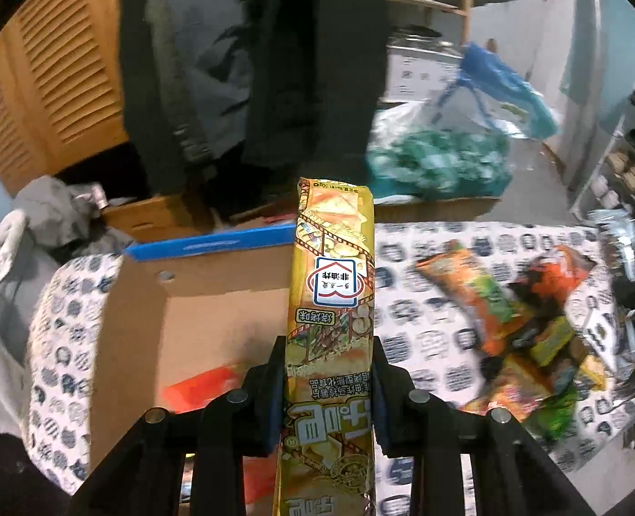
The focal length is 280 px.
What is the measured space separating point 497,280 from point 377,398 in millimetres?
368

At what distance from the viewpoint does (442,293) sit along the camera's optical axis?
33.8 centimetres

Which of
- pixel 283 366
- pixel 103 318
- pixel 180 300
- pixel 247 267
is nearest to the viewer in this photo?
pixel 283 366

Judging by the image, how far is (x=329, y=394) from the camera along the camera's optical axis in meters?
0.089

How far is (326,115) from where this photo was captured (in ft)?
1.308

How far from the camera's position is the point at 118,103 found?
440 millimetres

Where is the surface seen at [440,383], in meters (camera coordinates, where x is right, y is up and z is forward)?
(0.138, -0.140, 0.268)

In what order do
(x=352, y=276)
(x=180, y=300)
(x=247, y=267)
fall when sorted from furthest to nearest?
(x=180, y=300) > (x=247, y=267) > (x=352, y=276)

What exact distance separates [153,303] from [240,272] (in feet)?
0.426

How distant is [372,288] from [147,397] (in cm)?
30.2

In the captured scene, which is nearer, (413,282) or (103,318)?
(103,318)

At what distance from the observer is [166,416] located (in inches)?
2.52

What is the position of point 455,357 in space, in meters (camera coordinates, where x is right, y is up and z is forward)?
(0.165, -0.118, 0.289)

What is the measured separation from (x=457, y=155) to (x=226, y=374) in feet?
1.691

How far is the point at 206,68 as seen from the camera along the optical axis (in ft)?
1.270

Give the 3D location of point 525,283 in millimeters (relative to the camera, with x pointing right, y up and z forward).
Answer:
(296, -32, 313)

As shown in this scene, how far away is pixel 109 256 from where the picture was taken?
38.7cm

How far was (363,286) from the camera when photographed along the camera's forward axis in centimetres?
11.5

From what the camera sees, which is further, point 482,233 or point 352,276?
point 482,233

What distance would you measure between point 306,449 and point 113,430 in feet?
0.788

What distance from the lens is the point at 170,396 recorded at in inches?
8.93

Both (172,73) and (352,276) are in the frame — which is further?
(172,73)

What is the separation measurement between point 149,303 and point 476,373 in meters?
0.417
